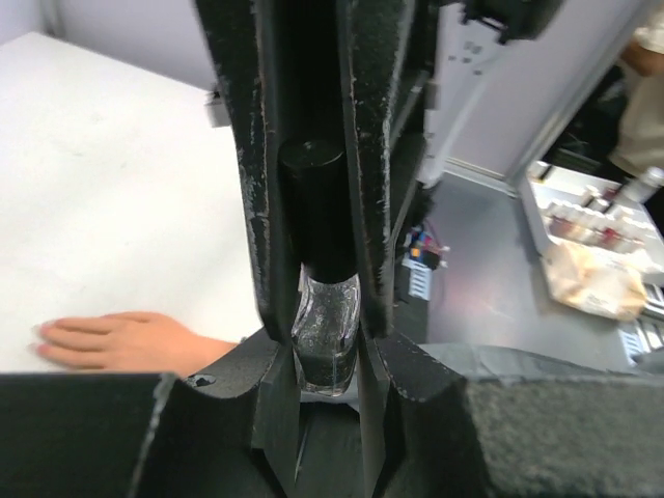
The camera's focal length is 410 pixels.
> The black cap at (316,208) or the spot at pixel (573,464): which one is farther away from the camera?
The black cap at (316,208) is the farther one.
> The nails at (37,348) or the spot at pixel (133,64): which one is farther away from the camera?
The spot at pixel (133,64) is the farther one.
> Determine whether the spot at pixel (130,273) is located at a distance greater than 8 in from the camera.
Yes
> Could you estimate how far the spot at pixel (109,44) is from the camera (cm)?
About 84.0 cm.
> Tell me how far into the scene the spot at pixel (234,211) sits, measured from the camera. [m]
0.625 m from the camera.
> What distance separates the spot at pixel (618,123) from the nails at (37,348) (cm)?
approx 248.5 cm
